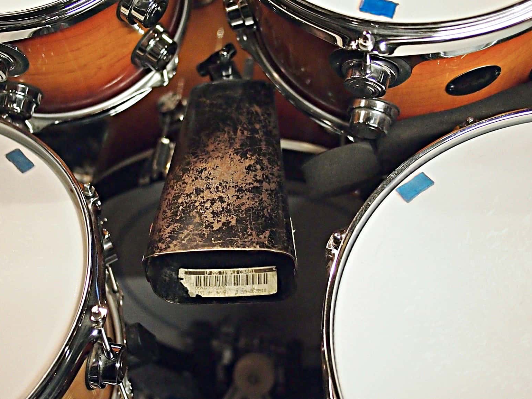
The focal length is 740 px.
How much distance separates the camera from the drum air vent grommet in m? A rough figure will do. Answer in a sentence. Looking through the camera, the drum air vent grommet is about 0.67 m away.
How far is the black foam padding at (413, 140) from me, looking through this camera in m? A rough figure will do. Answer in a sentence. The depth of the black foam padding at (413, 140) is 0.70 m.
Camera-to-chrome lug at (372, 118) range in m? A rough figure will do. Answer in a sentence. The distance from the camera to the chrome lug at (372, 118) is 0.67 m.
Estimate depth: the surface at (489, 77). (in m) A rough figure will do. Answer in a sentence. The distance between the lens and the surface at (489, 77) is 0.67 m.
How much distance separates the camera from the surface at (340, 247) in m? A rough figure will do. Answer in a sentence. The range from the camera to the surface at (340, 247) is 0.60 m.
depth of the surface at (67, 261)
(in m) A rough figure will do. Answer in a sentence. Looking through the camera, the surface at (67, 261) is about 0.62 m away.
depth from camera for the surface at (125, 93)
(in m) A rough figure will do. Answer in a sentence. The range from the camera to the surface at (125, 93) is 0.80 m.
